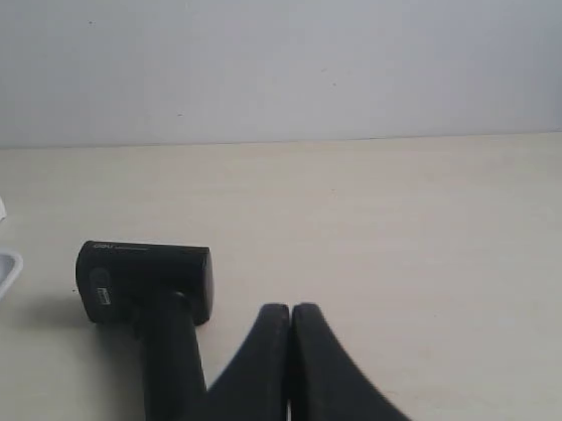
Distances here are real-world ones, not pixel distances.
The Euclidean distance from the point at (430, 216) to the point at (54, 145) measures 47.7 centimetres.
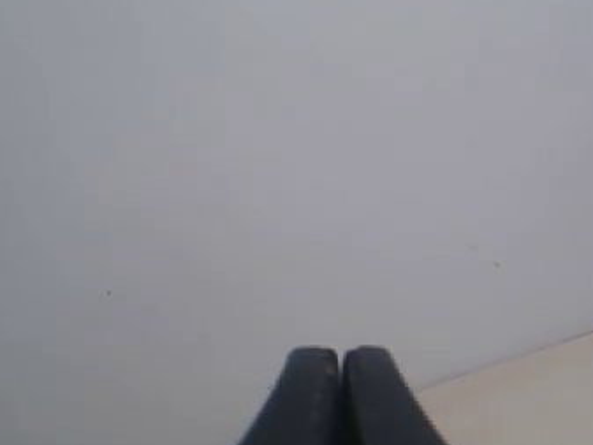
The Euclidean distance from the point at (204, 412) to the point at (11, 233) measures 20.2 centimetres.
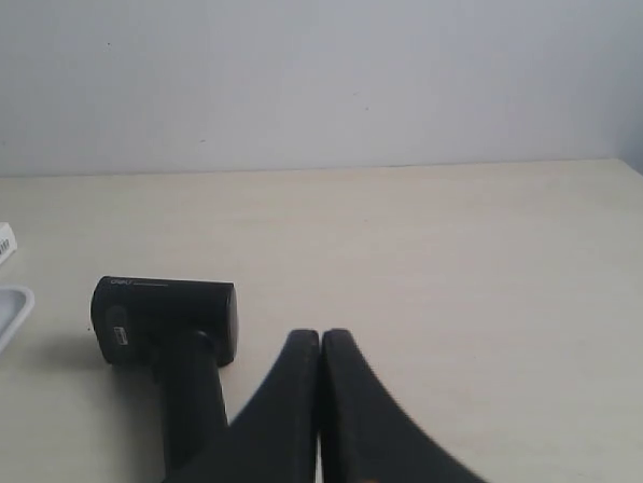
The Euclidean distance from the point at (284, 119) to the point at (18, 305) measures 34.2 centimetres.
